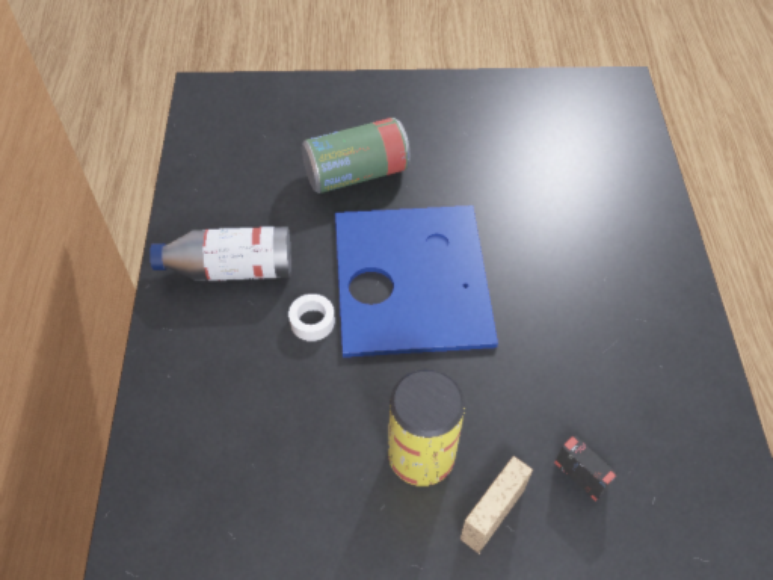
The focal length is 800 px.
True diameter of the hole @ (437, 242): 1.1 inches
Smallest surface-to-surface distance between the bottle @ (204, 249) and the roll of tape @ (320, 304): 1.2 inches
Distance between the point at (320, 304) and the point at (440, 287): 5.4 inches
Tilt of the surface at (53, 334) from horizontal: 90°
